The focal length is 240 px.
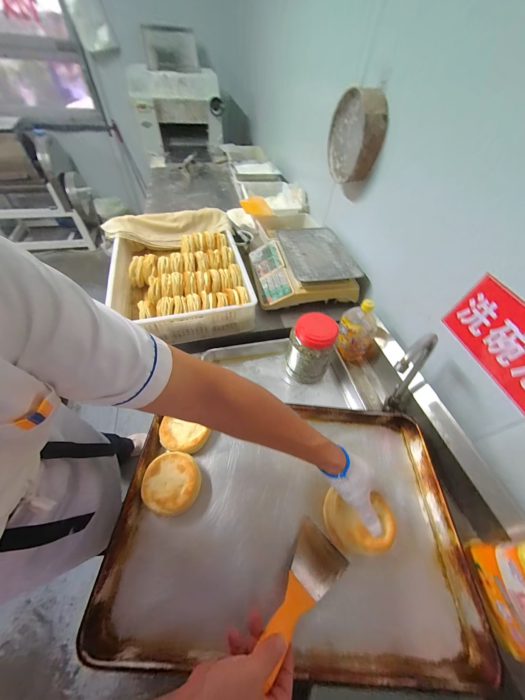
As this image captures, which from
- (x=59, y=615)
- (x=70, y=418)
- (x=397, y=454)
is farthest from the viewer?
(x=59, y=615)

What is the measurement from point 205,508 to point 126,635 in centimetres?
19.1

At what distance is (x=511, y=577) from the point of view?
0.39m

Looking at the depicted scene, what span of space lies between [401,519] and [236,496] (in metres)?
0.34

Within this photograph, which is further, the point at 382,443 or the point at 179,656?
the point at 382,443

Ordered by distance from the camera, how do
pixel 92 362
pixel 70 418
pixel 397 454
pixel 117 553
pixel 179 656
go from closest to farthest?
pixel 92 362, pixel 179 656, pixel 117 553, pixel 397 454, pixel 70 418

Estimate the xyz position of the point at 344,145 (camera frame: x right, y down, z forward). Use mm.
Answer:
(297, -743, 872)

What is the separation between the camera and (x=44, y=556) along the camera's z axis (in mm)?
502

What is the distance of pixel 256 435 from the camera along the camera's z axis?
1.161 ft

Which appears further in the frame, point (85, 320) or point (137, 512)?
point (137, 512)

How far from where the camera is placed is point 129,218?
1.01m

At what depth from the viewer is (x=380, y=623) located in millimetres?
396

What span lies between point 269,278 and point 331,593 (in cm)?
84.3

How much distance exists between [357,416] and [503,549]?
30.5cm

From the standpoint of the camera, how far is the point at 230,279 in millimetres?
795

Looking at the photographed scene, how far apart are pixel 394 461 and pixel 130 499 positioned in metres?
0.56

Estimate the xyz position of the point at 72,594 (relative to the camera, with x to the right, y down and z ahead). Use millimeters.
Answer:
(-813, 1050, 1031)

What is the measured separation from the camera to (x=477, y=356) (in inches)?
21.34

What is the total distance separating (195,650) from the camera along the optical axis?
35.4 cm

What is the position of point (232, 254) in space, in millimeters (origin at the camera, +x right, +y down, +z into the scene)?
(-113, -355, 897)

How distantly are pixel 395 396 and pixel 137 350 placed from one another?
2.064 feet

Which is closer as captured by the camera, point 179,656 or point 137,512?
point 179,656

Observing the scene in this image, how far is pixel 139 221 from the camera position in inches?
40.71
